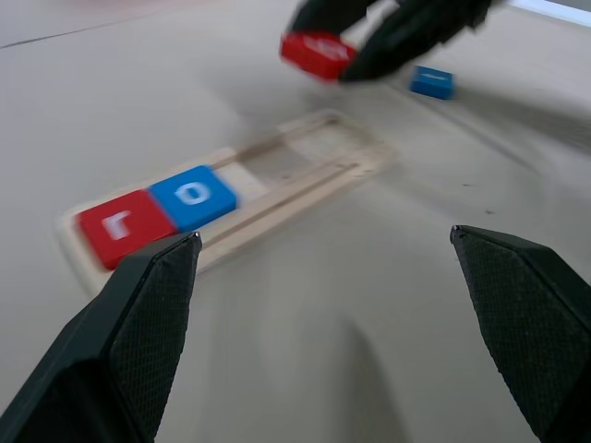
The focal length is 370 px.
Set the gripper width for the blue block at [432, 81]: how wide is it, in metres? 0.032 m.
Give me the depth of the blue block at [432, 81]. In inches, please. 11.0 in.
